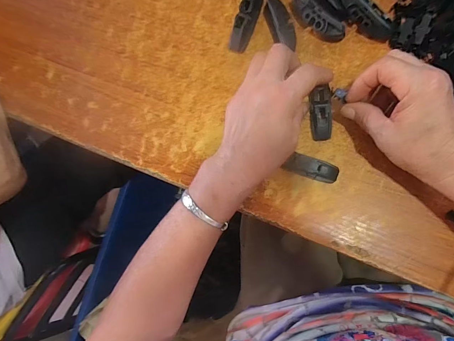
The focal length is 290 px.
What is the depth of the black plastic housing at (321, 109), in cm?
32.3
